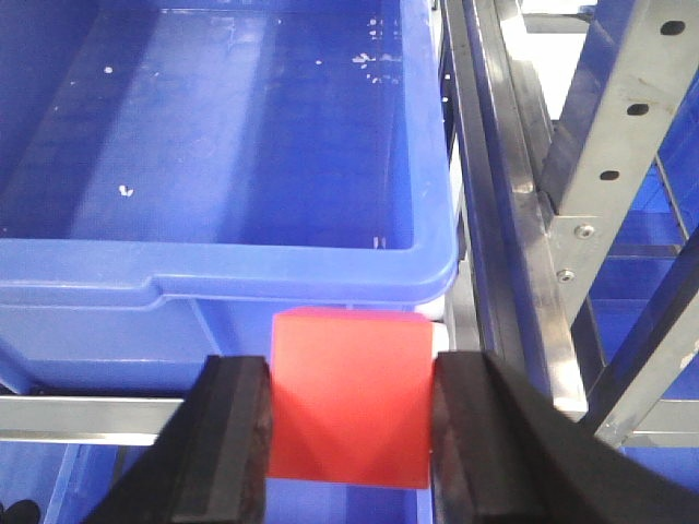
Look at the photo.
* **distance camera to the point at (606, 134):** 336 mm
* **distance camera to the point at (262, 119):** 506 mm
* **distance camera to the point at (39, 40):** 494 mm
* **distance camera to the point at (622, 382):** 516 mm
